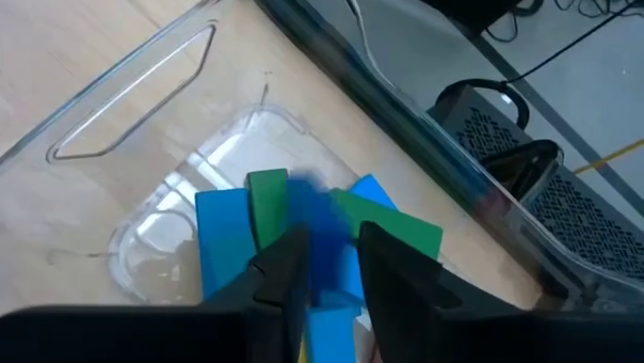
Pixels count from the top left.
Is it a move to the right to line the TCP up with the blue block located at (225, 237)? no
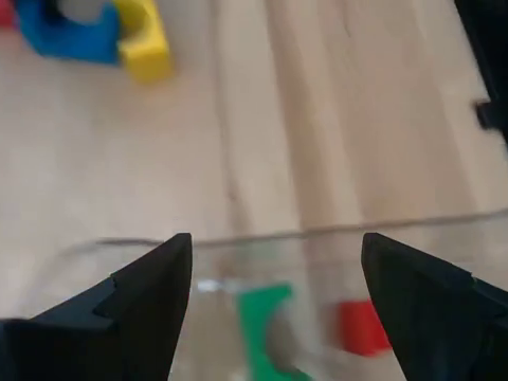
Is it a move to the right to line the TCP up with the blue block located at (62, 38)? no
